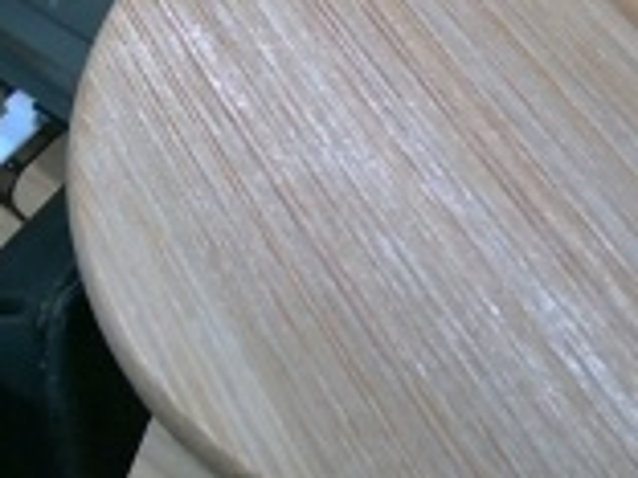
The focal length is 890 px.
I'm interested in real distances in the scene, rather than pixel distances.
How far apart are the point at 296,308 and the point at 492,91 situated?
0.076ft

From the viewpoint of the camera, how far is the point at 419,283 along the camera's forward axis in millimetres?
63

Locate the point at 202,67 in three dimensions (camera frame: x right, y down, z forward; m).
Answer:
(-0.009, -0.014, 0.073)

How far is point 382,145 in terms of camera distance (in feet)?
0.22

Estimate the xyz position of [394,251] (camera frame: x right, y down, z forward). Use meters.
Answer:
(0.006, 0.001, 0.065)

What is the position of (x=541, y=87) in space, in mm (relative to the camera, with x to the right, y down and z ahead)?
(18, -12, 69)

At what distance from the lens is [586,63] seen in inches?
2.74

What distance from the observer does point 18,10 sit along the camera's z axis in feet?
0.76

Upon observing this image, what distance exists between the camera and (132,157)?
0.07 meters

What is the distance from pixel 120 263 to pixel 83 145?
0.036 feet

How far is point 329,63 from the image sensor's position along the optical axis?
7.2 centimetres

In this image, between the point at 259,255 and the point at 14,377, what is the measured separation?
0.02 meters

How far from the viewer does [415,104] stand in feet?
0.23

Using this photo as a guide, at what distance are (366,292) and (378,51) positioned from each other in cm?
2.1

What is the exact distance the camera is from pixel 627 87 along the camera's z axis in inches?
2.68

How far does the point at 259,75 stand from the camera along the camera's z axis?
72mm

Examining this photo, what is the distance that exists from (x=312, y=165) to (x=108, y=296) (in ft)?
0.06

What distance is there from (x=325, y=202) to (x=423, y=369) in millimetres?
15
